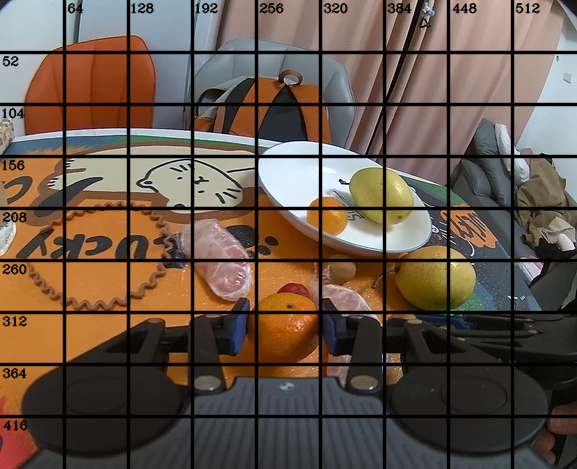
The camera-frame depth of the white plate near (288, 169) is 32.3 centimetres.
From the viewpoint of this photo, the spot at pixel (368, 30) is 108.7 centimetres away.
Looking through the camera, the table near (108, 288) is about 17.3 centimetres away.
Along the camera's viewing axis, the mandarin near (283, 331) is 12.1 centimetres out.
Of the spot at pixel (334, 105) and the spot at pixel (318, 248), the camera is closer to the spot at pixel (318, 248).
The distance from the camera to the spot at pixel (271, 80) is 65.0 centimetres.
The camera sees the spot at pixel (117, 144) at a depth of 32.8 centimetres.
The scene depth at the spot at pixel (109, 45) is 58.4 centimetres.
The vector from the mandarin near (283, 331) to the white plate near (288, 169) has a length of 24.0 centimetres.
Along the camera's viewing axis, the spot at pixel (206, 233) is 20.9 centimetres out.
